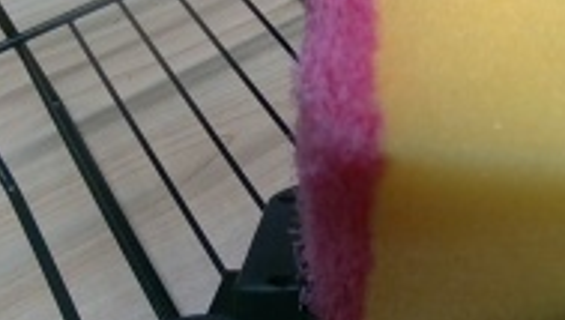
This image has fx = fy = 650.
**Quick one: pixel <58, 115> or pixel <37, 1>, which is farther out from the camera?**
pixel <37, 1>

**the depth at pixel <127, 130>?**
24.2cm

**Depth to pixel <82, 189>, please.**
22.8cm

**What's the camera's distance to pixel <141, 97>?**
25.1cm

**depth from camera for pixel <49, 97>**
23.8cm

